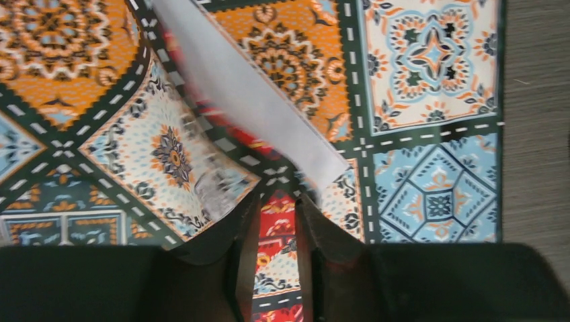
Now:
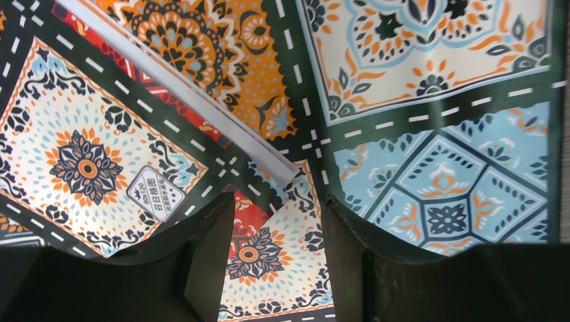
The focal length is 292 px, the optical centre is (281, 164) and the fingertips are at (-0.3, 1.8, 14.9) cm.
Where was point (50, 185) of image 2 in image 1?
[148, 164]
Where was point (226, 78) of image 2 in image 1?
[310, 97]
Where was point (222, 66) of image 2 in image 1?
[309, 88]
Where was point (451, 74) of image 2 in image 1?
[447, 111]
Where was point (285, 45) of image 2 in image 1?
[352, 81]
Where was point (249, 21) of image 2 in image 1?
[332, 63]
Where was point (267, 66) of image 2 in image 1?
[339, 92]
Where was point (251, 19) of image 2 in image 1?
[334, 62]
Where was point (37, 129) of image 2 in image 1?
[150, 118]
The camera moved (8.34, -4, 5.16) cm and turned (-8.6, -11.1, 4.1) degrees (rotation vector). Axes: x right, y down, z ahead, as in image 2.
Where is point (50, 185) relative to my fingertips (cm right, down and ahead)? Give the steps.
Same point in image 1: (148, 164)
Lens distortion: small
Without the rotation = (148, 164) rotated by (8.6, 11.1, -4.1) degrees = (209, 128)
Shift in x = 209 - 50 = 159 px
Pixels from centre = 209 - 281 = -72 px
Depth = (focal length * move right - pixels from centre * move ahead) / shift = (292 * 8.34 - (-72) * 5.16) / 159 = (2435.28 - (-371.52)) / 159 = 2806.8 / 159 = 17.7 cm
Right of the camera ~ -14.2 cm
Down from the camera ~ 1.3 cm
Offset = (right, down, depth) - fingertips = (-14.2, 1.3, 17.7) - (-0.3, 1.8, 14.9) = (-13.9, -0.5, 2.8) cm
Is that point where the fingertips would close? no
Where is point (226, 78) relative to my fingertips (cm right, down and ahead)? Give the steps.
Same point in image 1: (310, 97)
Lens distortion: small
Without the rotation = (310, 97) rotated by (8.6, 11.1, -4.1) degrees = (365, 41)
Shift in x = 365 - 226 = 139 px
Pixels from centre = 365 - 281 = 84 px
Depth = (focal length * move right - pixels from centre * move ahead) / shift = (292 * 8.34 - 84 * 5.16) / 139 = (2435.28 - 433.44) / 139 = 2001.84 / 139 = 14.4 cm
Right of the camera = (x - centre x) * depth / focal length = (226 - 281) * 14.4 / 292 = -2.7 cm
Down from the camera = (y - centre y) * depth / focal length = (78 - 164) * 14.4 / 292 = -4.2 cm
Offset = (right, down, depth) - fingertips = (-2.7, -4.2, 14.4) - (-0.3, 1.8, 14.9) = (-2.4, -6.0, -0.5) cm
Is that point where the fingertips would close? no
